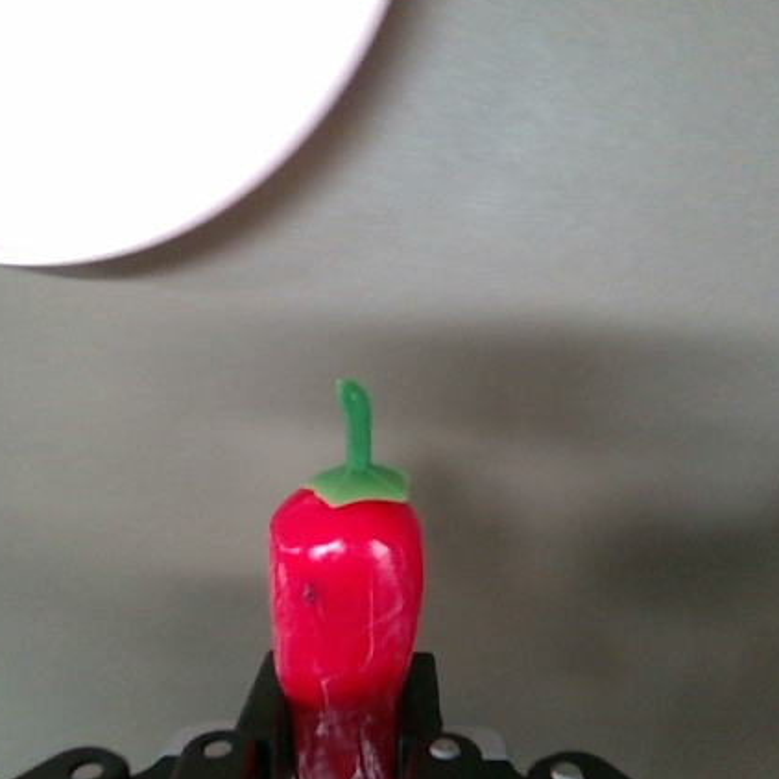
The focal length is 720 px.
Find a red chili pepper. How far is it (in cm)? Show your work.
Location: (346, 610)
Endpoints: (272, 620), (419, 620)
Apparent size = 419 − 272 = 147 px
Actual size ≈ 2.6 cm
Depth = focal length × actual size ÷ apparent size = 720 × 2.6 ÷ 147 = 12.7 cm
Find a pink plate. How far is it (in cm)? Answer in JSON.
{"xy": [76, 102], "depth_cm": 18.5}
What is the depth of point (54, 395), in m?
0.211
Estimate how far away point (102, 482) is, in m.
0.216
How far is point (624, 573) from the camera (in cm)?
20.3
